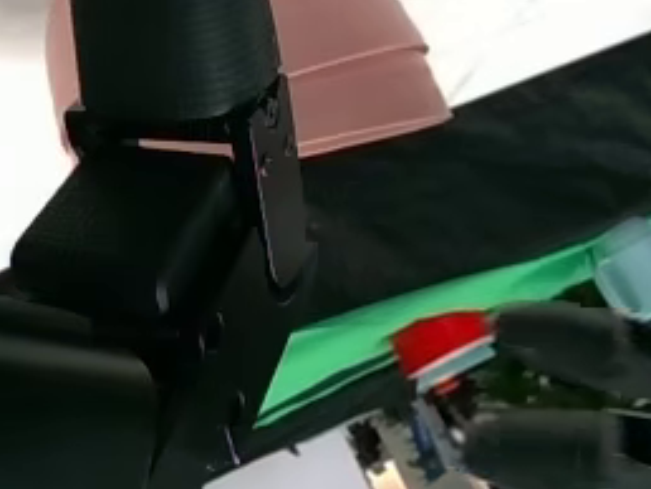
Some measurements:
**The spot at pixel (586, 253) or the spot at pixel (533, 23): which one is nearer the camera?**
the spot at pixel (533, 23)

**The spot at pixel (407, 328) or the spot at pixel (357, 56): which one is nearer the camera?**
the spot at pixel (357, 56)

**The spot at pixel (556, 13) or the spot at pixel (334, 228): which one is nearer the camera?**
the spot at pixel (556, 13)

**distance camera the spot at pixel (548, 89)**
1024 millimeters

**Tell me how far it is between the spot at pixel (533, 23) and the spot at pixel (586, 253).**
438 millimeters

